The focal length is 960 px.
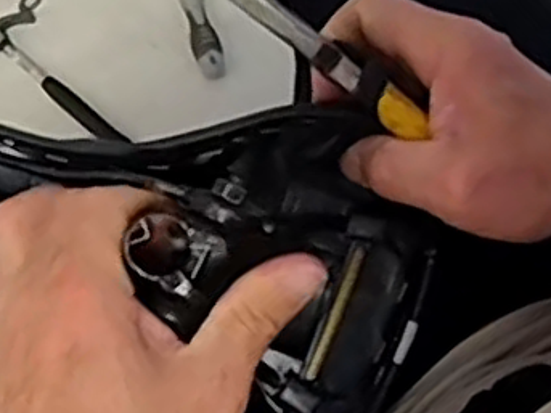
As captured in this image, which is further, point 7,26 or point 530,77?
point 7,26

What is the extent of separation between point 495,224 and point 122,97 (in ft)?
2.751

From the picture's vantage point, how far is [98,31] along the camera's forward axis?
1.172m

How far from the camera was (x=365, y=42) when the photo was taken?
390mm

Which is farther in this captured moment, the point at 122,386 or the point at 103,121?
the point at 103,121

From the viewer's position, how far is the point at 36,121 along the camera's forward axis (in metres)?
1.136

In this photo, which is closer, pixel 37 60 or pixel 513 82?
pixel 513 82

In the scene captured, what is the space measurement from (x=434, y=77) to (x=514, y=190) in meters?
0.053

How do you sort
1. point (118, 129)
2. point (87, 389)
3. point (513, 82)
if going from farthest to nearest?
point (118, 129) → point (513, 82) → point (87, 389)

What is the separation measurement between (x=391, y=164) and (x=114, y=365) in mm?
132

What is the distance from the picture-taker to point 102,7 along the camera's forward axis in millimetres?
1179

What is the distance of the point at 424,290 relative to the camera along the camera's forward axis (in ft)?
1.382

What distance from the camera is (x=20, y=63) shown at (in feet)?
3.760

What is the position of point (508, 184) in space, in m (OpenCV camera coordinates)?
(0.088, -0.008, 0.363)

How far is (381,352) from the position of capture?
435 millimetres

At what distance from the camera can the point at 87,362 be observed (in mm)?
330

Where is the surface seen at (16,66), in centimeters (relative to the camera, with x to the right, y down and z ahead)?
(-30.9, -16.7, 114.4)

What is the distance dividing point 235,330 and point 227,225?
0.129 feet

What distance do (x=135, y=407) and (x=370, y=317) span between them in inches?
5.66

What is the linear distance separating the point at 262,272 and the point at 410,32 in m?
0.110

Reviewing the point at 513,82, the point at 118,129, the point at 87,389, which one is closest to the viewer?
the point at 87,389

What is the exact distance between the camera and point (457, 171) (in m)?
0.360

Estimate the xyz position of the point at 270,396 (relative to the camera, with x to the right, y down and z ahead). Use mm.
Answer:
(-2, 80, 402)
